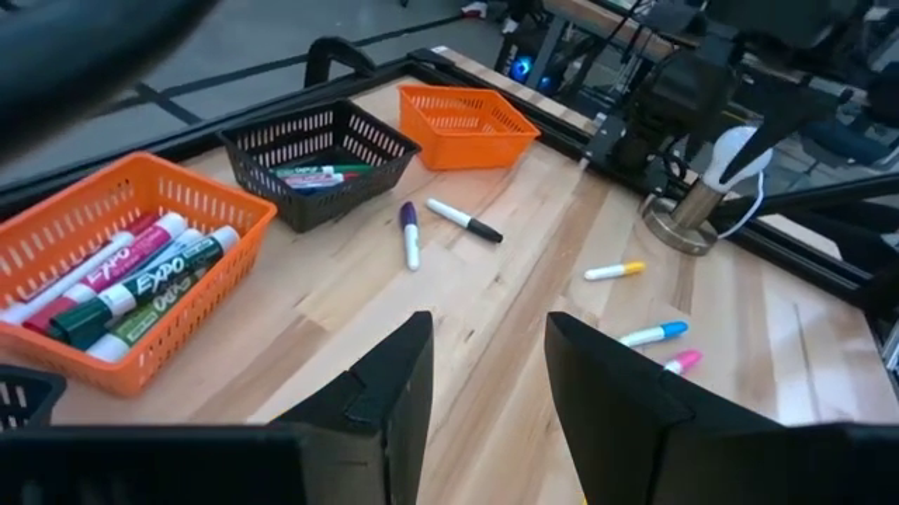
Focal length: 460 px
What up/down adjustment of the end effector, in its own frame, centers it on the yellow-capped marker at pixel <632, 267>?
4.9 inches down.
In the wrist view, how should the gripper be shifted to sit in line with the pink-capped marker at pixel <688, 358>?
8.1 inches to the right and 6.8 inches down.
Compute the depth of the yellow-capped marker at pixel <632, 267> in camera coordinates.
19.5 inches.
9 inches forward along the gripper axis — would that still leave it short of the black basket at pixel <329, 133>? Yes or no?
Yes.
